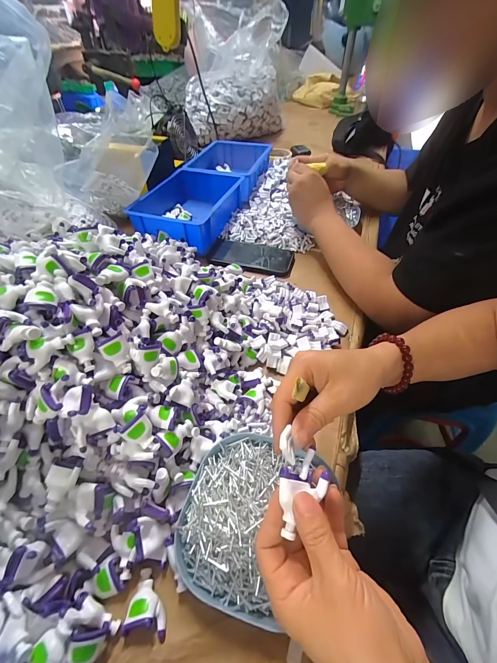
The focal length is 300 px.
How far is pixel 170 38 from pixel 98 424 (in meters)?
1.21

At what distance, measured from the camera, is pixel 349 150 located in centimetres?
110.8

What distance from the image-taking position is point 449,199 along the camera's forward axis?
38.6 centimetres

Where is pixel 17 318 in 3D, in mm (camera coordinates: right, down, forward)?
(-208, -11, 269)

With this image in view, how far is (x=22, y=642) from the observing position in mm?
213

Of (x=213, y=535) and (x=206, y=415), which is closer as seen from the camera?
(x=213, y=535)

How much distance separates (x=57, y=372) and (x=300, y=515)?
243mm

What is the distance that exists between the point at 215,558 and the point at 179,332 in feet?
0.73

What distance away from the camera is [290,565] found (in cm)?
19.5

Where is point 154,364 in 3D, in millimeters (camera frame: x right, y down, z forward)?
(-99, 35, 313)

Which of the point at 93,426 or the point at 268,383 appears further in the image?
the point at 268,383

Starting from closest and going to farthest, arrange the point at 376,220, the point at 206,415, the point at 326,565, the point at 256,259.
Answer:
1. the point at 326,565
2. the point at 206,415
3. the point at 256,259
4. the point at 376,220

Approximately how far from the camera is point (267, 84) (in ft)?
4.32

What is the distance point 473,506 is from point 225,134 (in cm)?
138.5

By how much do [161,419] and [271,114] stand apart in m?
1.45

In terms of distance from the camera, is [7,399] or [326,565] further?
[7,399]

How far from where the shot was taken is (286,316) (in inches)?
17.85

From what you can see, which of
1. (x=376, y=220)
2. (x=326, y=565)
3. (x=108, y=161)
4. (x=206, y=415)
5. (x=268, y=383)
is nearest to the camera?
(x=326, y=565)

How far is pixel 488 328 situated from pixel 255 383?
262 mm

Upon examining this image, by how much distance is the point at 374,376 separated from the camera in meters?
0.24

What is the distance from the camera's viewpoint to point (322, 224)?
0.57 meters

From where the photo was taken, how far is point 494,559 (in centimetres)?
29.5

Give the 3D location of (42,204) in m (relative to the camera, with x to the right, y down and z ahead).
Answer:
(-0.326, -0.201, 0.473)
